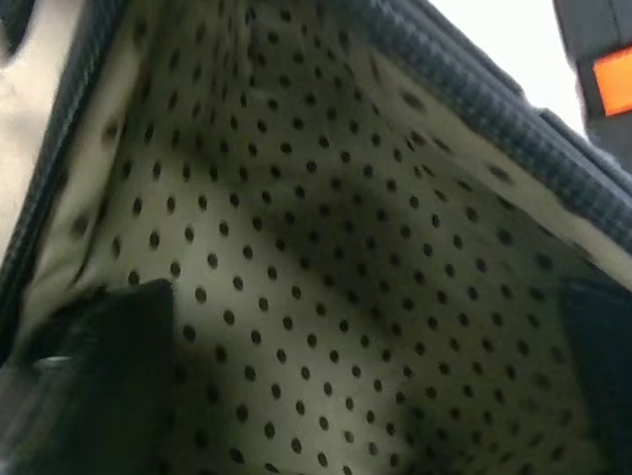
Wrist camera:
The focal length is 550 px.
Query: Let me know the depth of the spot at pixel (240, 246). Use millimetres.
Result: approximately 117 mm
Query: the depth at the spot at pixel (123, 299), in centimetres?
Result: approximately 7.2 cm
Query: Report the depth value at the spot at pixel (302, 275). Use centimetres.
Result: approximately 12.4 cm
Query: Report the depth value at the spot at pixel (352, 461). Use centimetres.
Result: approximately 11.5 cm
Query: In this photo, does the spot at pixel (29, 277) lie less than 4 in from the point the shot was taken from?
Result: yes
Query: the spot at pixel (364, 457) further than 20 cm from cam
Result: no
